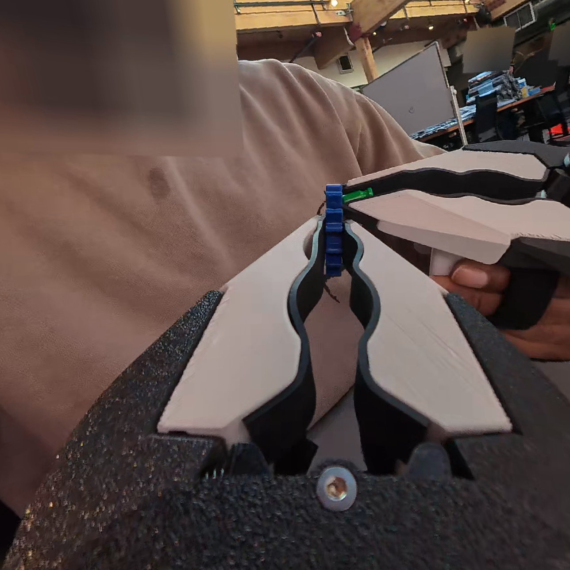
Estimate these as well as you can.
[INFO] sensor-to-point column 48, row 286 distance: 9.4 in
[INFO] sensor-to-point column 557, row 102 distance: 135.3 in
[INFO] sensor-to-point column 301, row 144 distance: 13.8 in
[INFO] sensor-to-point column 473, row 419 distance: 2.5 in
